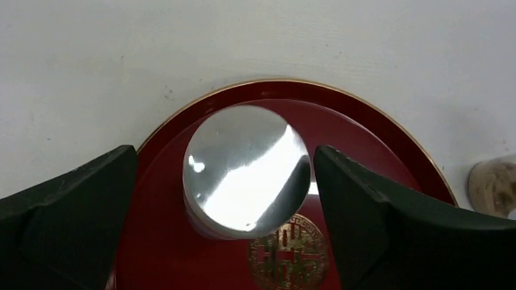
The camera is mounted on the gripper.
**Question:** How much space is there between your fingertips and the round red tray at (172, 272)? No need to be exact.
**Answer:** around 0.17 meters

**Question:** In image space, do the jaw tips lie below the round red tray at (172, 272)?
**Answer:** no

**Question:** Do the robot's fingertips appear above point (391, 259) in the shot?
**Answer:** yes

